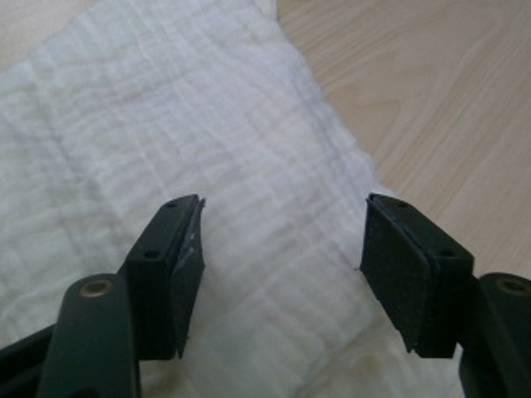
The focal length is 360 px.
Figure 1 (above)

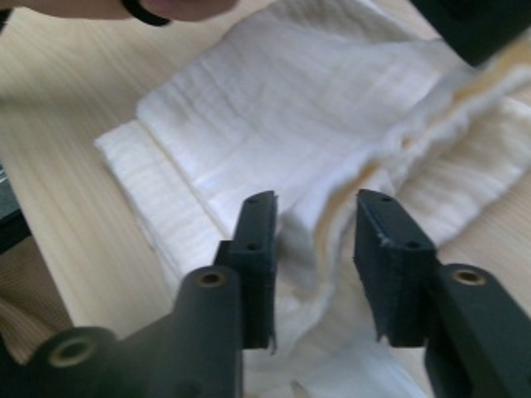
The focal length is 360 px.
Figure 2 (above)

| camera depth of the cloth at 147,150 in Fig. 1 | 5.2 in. |
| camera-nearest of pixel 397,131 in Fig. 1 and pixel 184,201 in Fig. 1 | Pixel 184,201 in Fig. 1. |
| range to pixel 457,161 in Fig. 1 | 6.8 in. |
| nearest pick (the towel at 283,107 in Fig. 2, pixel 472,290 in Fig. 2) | Pixel 472,290 in Fig. 2. |
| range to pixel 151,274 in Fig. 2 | 5.8 in. |
